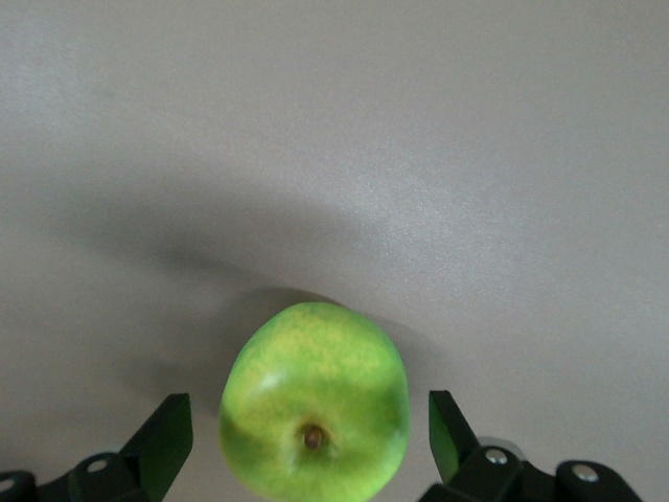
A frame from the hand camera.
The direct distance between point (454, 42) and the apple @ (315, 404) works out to 177 mm.
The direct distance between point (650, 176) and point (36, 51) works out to 308 mm.
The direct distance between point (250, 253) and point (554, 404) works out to 177 mm.
